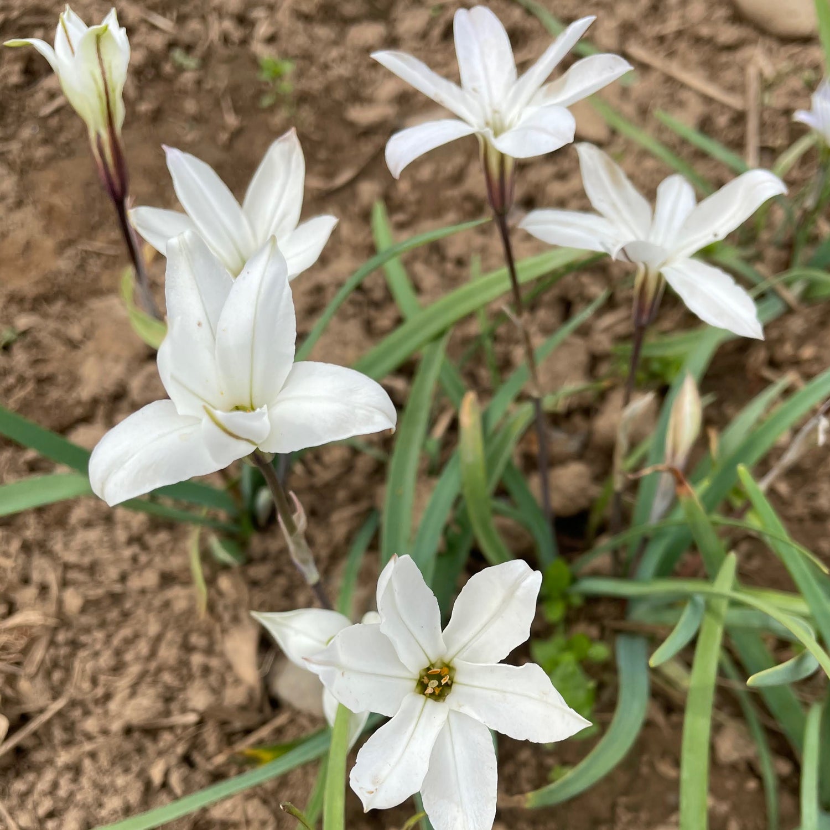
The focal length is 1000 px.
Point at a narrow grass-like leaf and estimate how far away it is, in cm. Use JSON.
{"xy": [460, 308], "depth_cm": 19.7}
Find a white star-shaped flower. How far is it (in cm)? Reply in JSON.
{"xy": [664, 233], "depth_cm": 17.0}
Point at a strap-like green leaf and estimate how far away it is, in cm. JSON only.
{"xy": [408, 455], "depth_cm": 19.3}
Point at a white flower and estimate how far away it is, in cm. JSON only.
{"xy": [232, 380], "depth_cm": 14.0}
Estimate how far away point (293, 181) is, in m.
0.174
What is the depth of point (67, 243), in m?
0.242
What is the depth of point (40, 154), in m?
0.248
